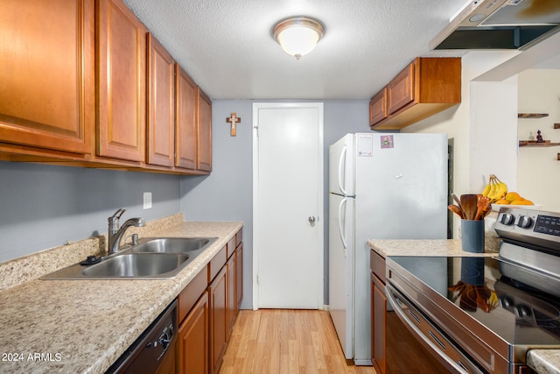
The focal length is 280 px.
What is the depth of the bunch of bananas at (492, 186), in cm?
173.3
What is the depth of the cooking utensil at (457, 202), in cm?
164.6
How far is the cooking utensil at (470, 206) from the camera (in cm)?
158.2
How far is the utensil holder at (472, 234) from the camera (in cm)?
158.2
